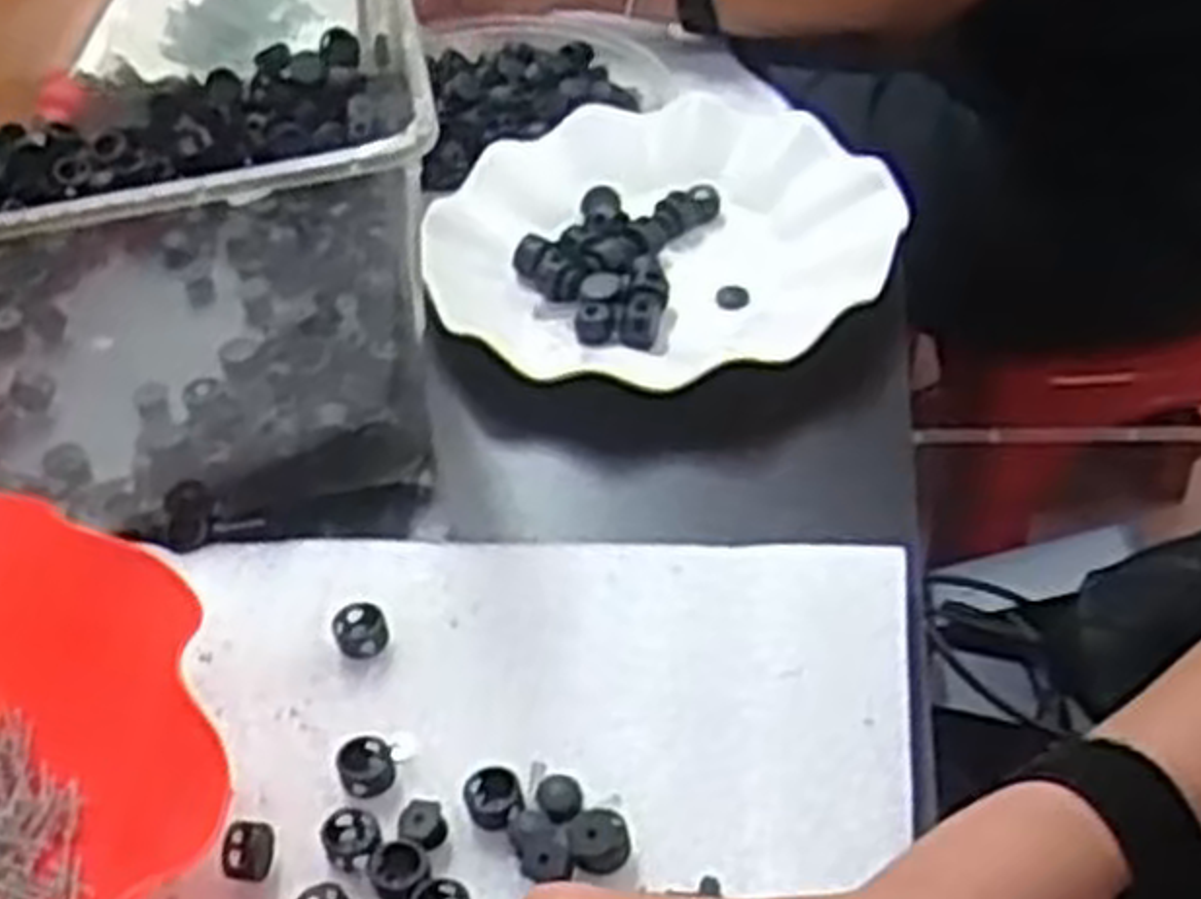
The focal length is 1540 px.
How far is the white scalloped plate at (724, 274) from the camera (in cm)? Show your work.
Edge pixels: (421, 278), (908, 205)
True size ≈ 20.4 cm
Size in the image = sqrt((908 - 421)^2 + (278 - 205)^2) = 492 px
Depth = focal length * true size / size in the image = 1540 * 20.4 / 492 = 63.9 cm
